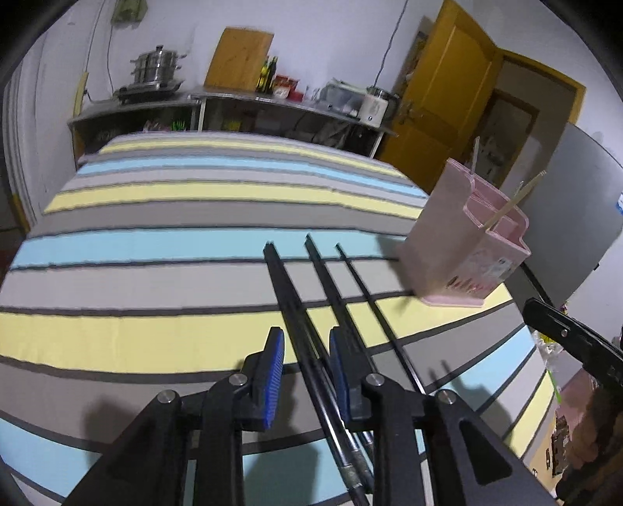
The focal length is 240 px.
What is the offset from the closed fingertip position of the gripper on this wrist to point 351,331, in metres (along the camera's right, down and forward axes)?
(0.036, 0.015, 0.065)

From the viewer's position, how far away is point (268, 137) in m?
0.498

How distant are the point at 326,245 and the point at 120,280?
0.215m

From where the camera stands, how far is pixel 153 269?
179 mm

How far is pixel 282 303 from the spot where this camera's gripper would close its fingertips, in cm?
7.1

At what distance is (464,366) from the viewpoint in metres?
0.200

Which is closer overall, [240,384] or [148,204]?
[240,384]

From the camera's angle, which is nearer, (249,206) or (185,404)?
(185,404)

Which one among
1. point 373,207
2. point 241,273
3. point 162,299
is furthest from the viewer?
point 373,207

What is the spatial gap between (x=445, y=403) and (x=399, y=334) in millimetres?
154

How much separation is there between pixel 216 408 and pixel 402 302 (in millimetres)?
218

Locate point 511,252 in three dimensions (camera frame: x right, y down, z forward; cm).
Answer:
(22.9, -2.2, 19.9)

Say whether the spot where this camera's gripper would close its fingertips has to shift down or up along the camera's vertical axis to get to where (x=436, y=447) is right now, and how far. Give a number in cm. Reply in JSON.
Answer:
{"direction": "down", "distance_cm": 1.7}

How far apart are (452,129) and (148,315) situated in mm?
2064

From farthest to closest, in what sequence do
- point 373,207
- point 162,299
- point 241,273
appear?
point 373,207
point 241,273
point 162,299

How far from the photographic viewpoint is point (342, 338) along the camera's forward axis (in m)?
0.106

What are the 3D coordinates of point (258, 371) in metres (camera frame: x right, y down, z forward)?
(-0.019, 0.037, 0.084)

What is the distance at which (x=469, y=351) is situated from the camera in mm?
217

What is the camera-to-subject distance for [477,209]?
21.0cm

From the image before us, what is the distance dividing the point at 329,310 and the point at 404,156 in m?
1.673

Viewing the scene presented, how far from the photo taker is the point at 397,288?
252 millimetres

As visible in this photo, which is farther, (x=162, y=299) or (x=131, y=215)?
(x=131, y=215)

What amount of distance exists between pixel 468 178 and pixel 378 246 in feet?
0.473

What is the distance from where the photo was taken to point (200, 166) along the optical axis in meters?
0.322

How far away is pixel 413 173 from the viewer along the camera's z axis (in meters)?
1.625

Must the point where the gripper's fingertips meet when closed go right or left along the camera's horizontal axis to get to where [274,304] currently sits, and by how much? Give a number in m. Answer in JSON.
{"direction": "left", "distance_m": 0.028}

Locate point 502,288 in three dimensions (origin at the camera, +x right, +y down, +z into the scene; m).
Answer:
(0.366, 0.031, 0.343)
